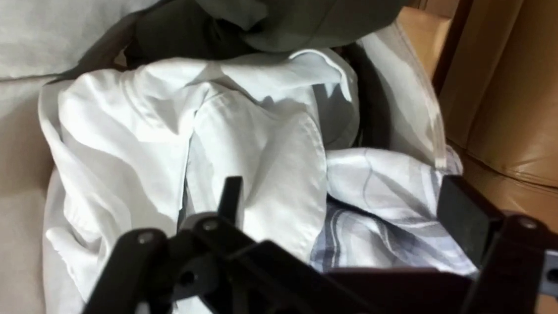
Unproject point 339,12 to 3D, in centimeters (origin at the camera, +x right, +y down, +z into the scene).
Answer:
(2.8, -6.8, 17.1)

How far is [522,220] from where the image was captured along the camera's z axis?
0.395ft

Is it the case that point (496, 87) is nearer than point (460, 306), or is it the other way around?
point (460, 306)

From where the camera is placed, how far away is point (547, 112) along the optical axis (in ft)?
1.85

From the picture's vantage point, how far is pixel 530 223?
0.12 meters

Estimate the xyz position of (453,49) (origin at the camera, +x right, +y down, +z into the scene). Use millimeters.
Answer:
(417, -257, 873)

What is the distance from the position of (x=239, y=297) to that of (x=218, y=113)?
0.529 feet

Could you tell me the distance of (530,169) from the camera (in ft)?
1.95

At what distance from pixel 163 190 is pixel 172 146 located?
0.138 ft

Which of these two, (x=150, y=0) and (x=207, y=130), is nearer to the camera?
(x=207, y=130)

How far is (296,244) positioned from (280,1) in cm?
14.3

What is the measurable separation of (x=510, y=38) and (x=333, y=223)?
605 millimetres

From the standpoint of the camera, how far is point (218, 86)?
257 millimetres

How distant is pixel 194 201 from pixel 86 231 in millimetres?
84

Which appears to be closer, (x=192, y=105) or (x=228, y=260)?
(x=228, y=260)

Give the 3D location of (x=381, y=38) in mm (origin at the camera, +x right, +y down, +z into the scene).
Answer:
(54, -62, 190)

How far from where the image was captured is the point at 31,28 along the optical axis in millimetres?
227

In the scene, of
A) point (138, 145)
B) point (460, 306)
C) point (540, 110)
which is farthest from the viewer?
point (540, 110)

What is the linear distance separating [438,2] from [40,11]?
94.3 centimetres

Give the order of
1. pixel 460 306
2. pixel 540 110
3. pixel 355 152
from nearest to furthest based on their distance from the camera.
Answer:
1. pixel 460 306
2. pixel 355 152
3. pixel 540 110

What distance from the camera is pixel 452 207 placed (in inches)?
5.94

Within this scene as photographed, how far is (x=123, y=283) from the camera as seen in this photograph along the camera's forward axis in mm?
89

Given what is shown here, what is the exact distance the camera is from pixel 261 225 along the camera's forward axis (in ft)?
0.76
